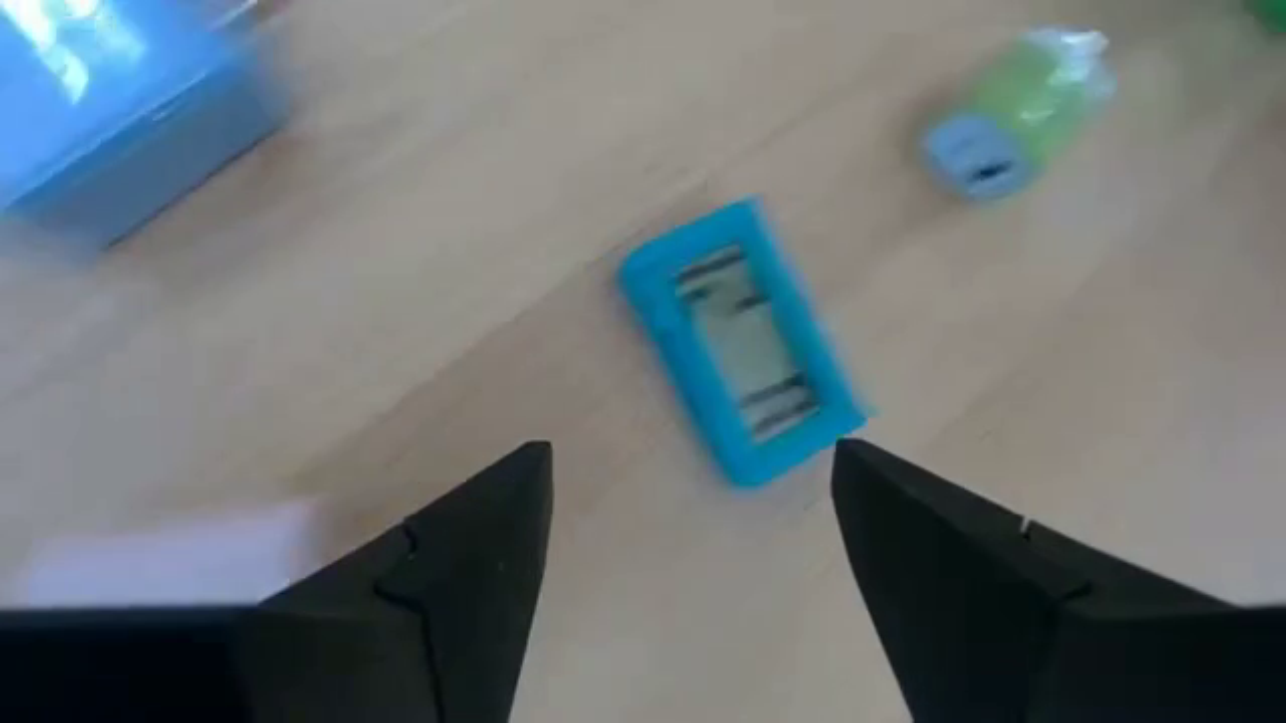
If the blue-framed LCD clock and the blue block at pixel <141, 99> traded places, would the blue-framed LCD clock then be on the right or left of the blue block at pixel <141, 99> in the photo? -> left
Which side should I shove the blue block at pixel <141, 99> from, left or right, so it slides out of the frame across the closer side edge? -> right
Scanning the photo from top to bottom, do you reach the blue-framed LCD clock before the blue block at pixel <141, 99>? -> no
